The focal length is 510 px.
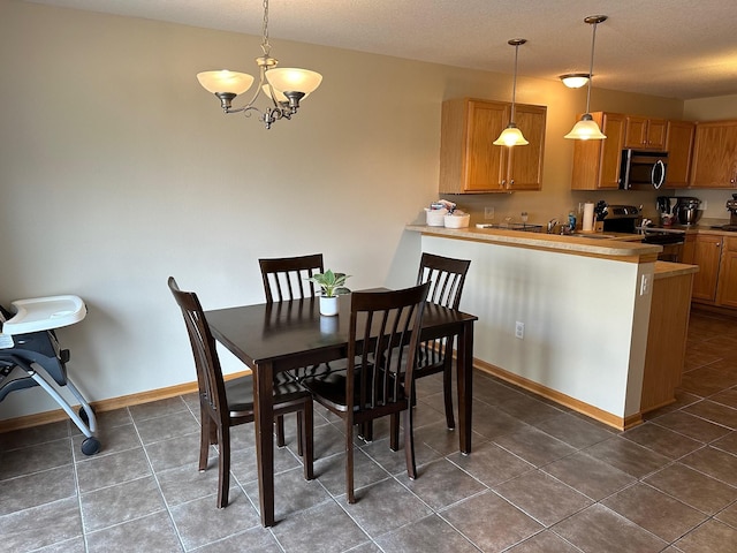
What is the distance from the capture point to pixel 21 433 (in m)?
3.00

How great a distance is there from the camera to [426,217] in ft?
14.6

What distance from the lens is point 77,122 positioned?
301 cm

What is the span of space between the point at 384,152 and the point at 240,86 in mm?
2053

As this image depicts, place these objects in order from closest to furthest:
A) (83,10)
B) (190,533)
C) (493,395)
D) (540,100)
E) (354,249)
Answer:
(190,533), (83,10), (493,395), (354,249), (540,100)

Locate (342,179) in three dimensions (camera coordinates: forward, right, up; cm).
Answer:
(399, -20, 76)

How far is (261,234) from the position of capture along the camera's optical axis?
370cm

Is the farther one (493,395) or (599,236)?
(599,236)

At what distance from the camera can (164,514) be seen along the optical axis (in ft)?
7.39

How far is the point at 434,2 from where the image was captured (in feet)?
9.29

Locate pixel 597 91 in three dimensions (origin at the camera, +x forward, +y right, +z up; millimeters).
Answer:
(5371, 2409, 1948)

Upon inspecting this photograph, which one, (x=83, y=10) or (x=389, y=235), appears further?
(x=389, y=235)

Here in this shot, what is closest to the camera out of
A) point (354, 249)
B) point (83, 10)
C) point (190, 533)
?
point (190, 533)

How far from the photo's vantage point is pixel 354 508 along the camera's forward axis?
2.30 m

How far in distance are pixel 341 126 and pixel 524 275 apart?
69.8 inches

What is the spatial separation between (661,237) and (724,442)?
10.4ft

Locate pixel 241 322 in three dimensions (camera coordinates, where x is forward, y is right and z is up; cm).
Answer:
(255, -64, -23)

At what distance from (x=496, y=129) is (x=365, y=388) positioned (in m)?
3.01

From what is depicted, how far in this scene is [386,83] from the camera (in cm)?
407

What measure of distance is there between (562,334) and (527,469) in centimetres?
108

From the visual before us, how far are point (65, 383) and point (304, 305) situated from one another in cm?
135

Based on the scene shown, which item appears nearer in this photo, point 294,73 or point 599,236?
point 294,73

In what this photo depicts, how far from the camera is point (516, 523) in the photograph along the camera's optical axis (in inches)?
86.5
